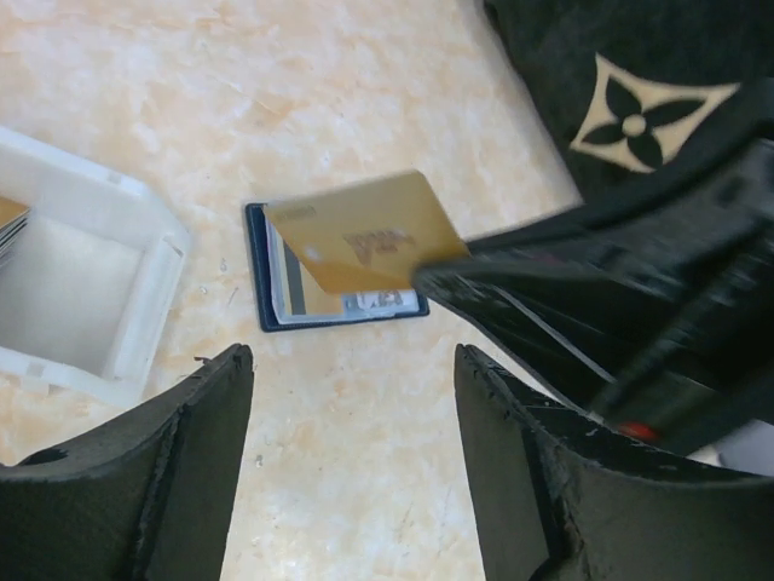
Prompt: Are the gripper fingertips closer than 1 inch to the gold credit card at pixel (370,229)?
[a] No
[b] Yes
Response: a

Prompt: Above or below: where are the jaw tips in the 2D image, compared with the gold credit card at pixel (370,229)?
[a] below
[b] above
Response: a

